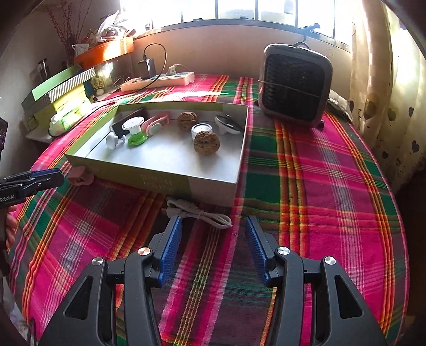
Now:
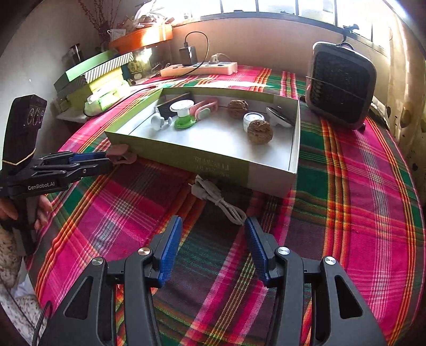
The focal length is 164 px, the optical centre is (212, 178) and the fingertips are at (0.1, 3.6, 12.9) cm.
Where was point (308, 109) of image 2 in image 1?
[262, 113]
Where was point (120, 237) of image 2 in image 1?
[84, 256]
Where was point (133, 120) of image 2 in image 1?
[90, 141]
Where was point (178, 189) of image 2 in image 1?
[130, 207]
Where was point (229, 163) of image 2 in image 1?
[171, 178]
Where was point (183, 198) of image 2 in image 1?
[135, 216]
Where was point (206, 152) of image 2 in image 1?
[150, 170]
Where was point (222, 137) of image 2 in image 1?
[171, 151]
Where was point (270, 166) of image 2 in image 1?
[209, 179]
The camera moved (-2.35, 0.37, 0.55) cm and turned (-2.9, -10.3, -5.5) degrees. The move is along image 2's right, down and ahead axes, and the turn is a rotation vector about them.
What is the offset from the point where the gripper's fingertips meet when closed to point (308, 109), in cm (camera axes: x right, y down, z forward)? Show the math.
Match in image 1: (262, 113)
Lens distortion: too large to triangulate
Depth ≈ 23.4 cm
Right of the camera ≈ 17.0 cm
Down from the camera ≈ -12.2 cm
Offset = (right, down, depth) - fingertips = (17.0, -12.2, 23.4) - (0.1, 3.6, 12.9) = (16.9, -15.8, 10.5) cm
Between the fingers? no
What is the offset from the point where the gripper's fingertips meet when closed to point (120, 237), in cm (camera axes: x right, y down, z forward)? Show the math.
Match in image 1: (84, 256)
Lens distortion: too large to triangulate
Depth ≈ 13.1 cm
Right of the camera ≈ -8.7 cm
Down from the camera ≈ 5.6 cm
Offset = (right, down, depth) - fingertips = (-8.7, 5.6, 13.1) - (0.1, 3.6, 12.9) = (-8.8, 2.0, 0.2) cm
Between the fingers? no
